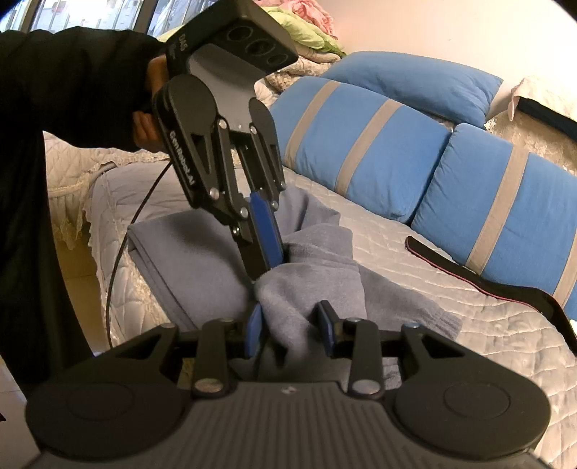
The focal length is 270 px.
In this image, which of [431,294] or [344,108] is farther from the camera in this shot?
[344,108]

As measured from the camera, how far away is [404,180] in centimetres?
58.9

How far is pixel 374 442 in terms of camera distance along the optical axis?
0.036 m

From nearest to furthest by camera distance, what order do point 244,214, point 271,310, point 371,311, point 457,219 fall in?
1. point 271,310
2. point 244,214
3. point 371,311
4. point 457,219

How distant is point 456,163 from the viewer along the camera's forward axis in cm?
50.8

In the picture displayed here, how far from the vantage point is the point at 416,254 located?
0.471 m

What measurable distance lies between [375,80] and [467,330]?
79.8 cm

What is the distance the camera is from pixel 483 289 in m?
0.394

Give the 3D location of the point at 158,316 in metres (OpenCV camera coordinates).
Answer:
(-0.111, 0.062, 0.207)

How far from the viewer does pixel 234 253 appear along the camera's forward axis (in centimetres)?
22.4

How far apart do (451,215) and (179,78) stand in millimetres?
569

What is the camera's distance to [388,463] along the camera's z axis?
31 millimetres

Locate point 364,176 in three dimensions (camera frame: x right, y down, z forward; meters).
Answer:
(0.195, -0.171, 0.642)

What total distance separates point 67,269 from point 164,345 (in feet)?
2.656

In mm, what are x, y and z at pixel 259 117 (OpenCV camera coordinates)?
(-23, -106, 205)

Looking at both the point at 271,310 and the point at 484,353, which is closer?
the point at 271,310

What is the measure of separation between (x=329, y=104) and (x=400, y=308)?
0.691 m

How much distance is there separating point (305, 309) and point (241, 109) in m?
0.151

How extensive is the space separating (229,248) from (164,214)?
0.194 meters

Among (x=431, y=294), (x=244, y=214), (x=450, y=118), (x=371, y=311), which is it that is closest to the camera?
(x=244, y=214)

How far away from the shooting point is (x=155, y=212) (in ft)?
1.185

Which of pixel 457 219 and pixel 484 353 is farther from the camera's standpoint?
pixel 457 219

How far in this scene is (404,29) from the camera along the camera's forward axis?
77.8 cm
